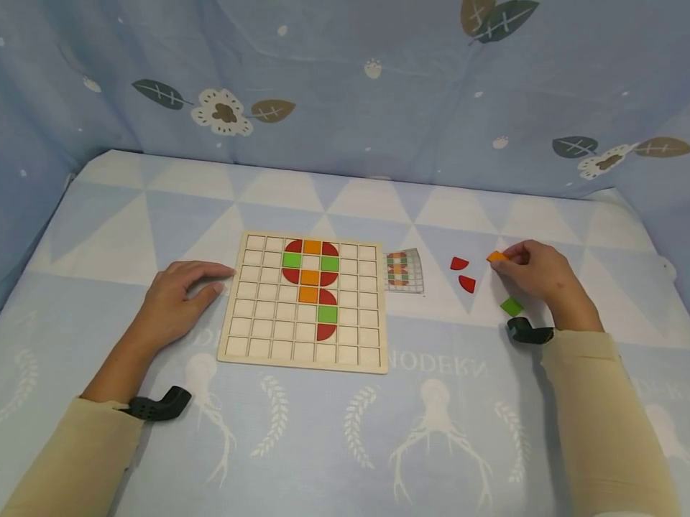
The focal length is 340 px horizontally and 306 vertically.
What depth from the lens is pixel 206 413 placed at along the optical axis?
39.1 centimetres

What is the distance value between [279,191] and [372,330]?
29.5 cm

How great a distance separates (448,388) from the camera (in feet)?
1.530

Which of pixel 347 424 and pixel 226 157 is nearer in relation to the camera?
pixel 347 424

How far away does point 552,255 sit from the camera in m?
0.513

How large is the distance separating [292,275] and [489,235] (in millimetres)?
355

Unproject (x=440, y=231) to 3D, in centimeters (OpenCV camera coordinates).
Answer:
(16.2, -5.2, 60.6)

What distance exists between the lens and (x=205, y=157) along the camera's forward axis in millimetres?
571

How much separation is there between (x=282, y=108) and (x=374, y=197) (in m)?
0.226

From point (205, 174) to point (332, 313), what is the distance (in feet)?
1.100

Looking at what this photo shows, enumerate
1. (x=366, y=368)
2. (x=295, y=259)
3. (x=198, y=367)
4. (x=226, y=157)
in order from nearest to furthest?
(x=198, y=367), (x=366, y=368), (x=295, y=259), (x=226, y=157)

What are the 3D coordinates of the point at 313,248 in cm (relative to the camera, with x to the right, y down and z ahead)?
(-5.0, -1.8, 52.9)

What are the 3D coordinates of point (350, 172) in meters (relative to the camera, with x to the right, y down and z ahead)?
(0.009, -0.173, 0.622)

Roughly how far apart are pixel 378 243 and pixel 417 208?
11.8 centimetres

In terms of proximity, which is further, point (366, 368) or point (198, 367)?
point (366, 368)

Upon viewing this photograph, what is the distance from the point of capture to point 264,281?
486 mm

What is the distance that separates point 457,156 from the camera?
1.949 feet

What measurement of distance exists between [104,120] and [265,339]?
1.549 ft

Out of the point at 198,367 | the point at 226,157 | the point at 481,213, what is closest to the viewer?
the point at 198,367

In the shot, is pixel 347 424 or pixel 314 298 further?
pixel 314 298

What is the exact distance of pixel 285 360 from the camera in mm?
437

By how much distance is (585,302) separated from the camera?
46.1 cm

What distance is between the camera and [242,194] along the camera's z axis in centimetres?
56.0
